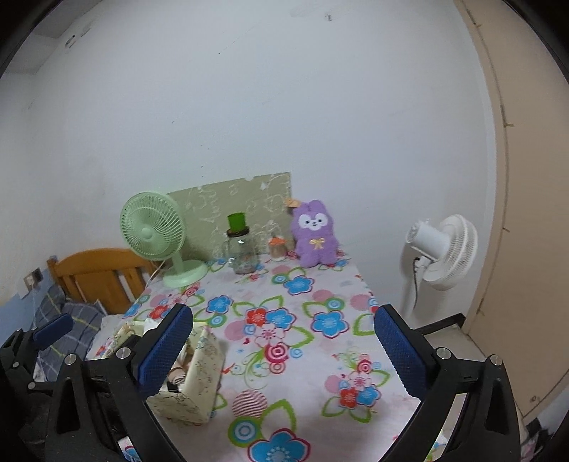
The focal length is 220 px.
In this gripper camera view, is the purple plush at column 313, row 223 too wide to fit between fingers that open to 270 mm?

nope

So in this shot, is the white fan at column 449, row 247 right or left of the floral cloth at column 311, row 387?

right

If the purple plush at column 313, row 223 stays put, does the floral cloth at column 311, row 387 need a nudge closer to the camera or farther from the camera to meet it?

farther

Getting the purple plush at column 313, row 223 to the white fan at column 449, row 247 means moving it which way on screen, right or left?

right

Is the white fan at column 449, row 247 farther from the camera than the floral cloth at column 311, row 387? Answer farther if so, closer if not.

farther

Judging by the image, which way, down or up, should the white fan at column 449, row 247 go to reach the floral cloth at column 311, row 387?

down

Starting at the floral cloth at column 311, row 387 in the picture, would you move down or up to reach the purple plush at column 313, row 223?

up

